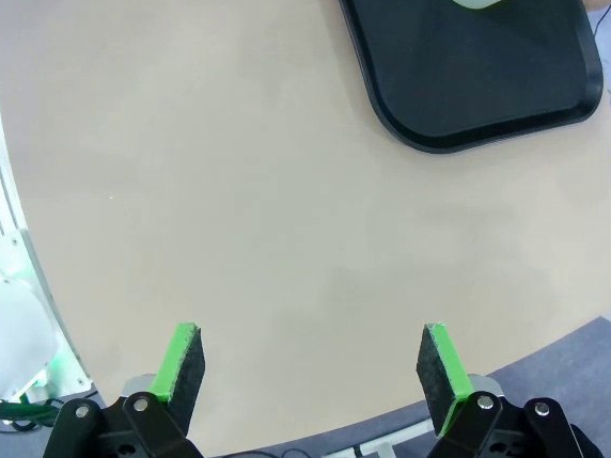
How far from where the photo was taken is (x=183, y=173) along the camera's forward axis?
298 millimetres

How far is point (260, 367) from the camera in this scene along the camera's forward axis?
335mm

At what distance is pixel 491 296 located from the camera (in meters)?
0.345

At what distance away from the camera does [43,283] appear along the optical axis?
0.415 meters

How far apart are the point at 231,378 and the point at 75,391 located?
305 mm

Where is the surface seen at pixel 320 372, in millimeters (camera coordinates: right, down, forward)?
(14, 132, 342)

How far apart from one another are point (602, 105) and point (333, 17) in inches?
11.92

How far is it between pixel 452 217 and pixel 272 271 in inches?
6.43

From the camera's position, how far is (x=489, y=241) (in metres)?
0.333

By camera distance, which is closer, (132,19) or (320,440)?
(132,19)

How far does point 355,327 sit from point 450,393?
0.805 ft

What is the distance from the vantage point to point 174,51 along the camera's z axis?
0.279 meters

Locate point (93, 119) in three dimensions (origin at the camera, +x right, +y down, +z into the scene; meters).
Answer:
(-0.177, -0.093, 0.282)

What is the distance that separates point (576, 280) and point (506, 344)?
0.361 feet

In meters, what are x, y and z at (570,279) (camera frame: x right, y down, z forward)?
(0.291, 0.053, 0.353)

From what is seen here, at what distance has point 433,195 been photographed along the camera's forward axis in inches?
12.60

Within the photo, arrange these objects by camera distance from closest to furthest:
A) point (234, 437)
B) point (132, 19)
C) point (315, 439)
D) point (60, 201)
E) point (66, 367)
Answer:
1. point (132, 19)
2. point (60, 201)
3. point (234, 437)
4. point (66, 367)
5. point (315, 439)

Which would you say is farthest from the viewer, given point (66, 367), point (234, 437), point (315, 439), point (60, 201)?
point (315, 439)

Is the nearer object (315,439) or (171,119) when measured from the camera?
(171,119)

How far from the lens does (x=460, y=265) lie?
0.335 m

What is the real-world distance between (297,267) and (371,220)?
2.86 inches

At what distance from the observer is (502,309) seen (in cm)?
34.9

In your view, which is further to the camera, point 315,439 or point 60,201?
point 315,439
